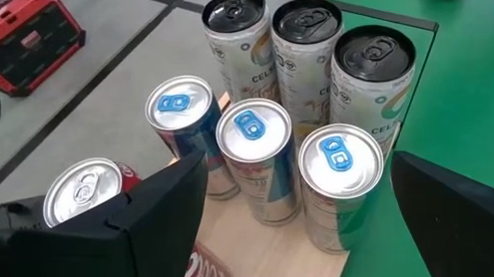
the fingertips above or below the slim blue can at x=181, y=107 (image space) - Below
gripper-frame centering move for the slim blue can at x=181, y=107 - Left 75 millimetres, down 23 millimetres
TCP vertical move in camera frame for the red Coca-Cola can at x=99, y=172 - Down
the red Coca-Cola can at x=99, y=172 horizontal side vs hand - Left
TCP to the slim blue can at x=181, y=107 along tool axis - 127 millimetres
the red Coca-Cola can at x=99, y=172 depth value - 228 millimetres
